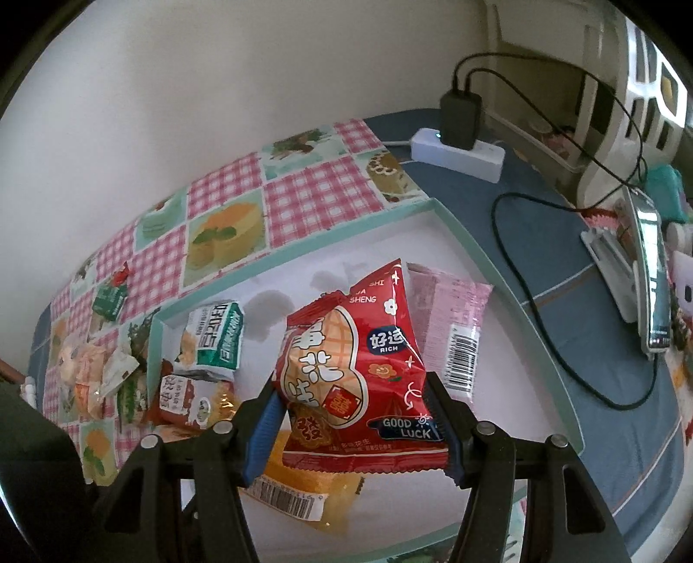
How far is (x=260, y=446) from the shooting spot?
0.239 ft

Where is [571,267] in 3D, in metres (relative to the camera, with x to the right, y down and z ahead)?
(0.215, -0.036, 0.192)

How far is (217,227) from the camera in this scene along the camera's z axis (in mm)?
301

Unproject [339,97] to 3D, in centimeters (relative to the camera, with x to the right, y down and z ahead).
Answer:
(-1.8, -34.0, 34.0)

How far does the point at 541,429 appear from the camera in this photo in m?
0.135

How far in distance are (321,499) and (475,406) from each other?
4.50 inches

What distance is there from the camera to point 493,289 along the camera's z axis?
0.180m

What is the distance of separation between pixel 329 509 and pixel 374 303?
0.129m

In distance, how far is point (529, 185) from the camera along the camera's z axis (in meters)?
0.250

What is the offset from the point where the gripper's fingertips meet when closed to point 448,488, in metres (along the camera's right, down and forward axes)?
(0.062, 0.083, 0.005)

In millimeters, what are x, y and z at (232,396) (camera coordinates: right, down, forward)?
(-85, 65, 170)

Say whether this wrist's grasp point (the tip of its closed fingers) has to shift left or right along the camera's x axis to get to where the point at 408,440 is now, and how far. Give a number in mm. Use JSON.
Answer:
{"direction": "right", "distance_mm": 19}

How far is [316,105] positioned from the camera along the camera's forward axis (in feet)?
1.123

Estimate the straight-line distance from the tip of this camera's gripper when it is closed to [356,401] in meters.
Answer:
0.040

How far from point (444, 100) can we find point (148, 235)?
0.452 meters

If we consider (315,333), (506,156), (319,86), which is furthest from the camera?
(319,86)

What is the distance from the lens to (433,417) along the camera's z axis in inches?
3.33

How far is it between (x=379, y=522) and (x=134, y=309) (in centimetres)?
36.4

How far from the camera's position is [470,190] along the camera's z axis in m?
0.258

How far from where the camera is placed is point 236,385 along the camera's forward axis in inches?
7.71

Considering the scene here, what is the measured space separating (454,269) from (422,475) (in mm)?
160

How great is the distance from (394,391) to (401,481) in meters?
0.103

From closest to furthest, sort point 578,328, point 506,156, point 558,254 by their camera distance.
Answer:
point 578,328
point 558,254
point 506,156

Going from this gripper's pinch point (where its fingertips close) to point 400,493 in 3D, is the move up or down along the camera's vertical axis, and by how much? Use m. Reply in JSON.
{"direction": "down", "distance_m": 0.085}

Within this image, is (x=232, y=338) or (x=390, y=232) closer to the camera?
(x=232, y=338)

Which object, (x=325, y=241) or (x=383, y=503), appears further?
(x=325, y=241)
